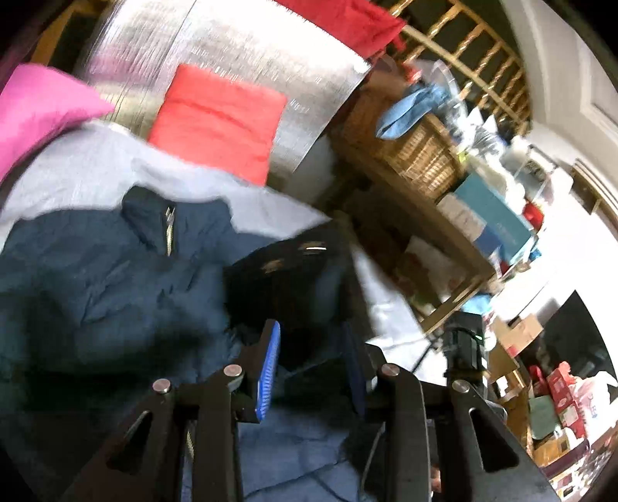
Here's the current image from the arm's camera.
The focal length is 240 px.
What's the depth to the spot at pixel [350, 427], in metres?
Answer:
0.242
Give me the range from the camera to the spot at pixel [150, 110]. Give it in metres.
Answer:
0.548
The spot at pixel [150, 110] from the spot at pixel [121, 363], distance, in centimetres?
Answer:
83.4
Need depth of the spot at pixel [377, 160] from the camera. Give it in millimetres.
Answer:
661
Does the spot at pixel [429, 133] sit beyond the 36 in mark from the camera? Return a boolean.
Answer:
false
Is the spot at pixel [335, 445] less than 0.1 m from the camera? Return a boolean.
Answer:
false
